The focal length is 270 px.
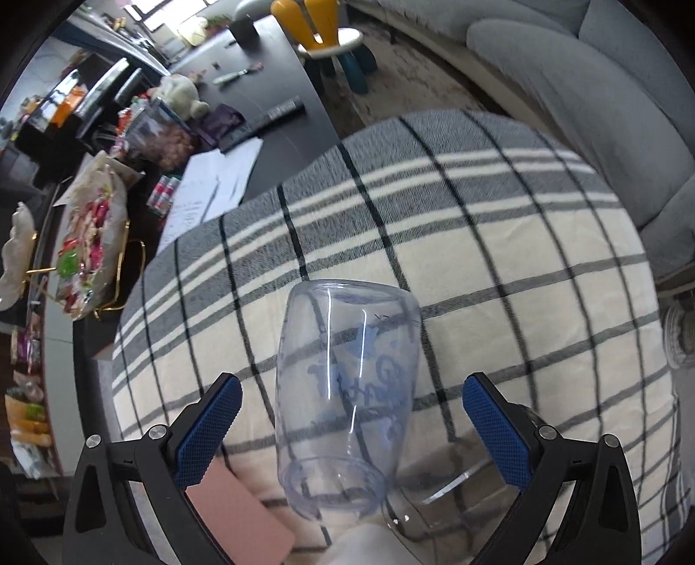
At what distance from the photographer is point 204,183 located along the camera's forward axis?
35.1cm

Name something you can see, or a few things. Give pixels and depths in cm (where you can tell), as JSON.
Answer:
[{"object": "white cup", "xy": [361, 543]}, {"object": "clear glass tumbler", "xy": [439, 500]}, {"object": "plaid tablecloth", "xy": [500, 244], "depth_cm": 16.2}, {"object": "pink cup", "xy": [243, 517]}]

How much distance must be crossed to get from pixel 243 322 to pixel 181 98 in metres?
0.601

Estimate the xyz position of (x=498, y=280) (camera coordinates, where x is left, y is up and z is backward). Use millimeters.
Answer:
(-97, 13, -158)

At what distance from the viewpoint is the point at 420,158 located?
185mm

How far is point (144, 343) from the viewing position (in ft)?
0.704

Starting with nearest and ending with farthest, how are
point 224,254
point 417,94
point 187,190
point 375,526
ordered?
point 375,526, point 224,254, point 187,190, point 417,94

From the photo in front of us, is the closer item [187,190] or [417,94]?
[187,190]

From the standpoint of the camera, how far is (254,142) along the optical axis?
1.155 ft

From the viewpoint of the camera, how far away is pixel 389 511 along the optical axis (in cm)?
14.2

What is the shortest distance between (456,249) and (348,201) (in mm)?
86

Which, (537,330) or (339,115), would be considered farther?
(339,115)

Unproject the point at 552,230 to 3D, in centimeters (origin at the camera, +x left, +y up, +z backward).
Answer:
(-15.0, 5.2, -15.4)

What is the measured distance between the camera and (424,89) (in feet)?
2.613

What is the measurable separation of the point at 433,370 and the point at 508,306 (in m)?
0.066

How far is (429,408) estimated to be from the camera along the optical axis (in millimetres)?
154

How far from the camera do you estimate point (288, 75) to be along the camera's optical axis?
0.400 metres

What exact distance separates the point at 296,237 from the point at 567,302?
0.671 feet
